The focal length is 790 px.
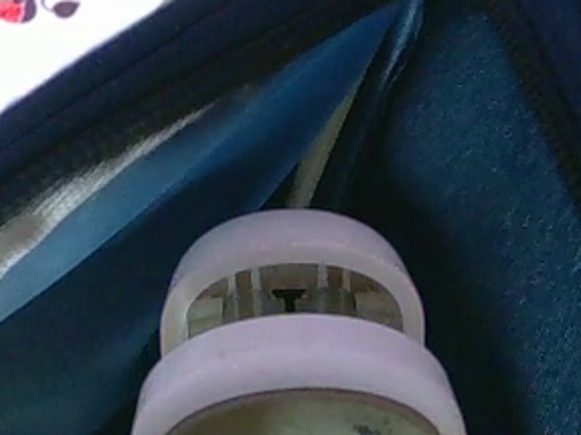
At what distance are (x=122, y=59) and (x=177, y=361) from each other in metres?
0.04

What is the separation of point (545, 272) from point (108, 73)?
72 millimetres

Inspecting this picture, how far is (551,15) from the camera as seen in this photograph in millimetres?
112

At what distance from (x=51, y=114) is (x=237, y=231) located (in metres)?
0.03

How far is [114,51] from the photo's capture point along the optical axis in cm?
8.9

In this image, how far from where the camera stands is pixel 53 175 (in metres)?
0.09

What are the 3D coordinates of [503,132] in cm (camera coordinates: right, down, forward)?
(3.4, -1.4, 12.6)

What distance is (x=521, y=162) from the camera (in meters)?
0.12

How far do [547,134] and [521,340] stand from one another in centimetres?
3.4

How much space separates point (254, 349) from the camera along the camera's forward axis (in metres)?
0.08

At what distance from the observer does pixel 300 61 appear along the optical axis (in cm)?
10.0

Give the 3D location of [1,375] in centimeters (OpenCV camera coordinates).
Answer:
(-3.8, 2.0, 10.3)

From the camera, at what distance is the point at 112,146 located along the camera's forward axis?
0.287 ft

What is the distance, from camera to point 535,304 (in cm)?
12.3

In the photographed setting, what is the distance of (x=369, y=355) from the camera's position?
7.7 cm

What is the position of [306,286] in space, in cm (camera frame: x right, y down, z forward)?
(0.2, 0.8, 8.9)
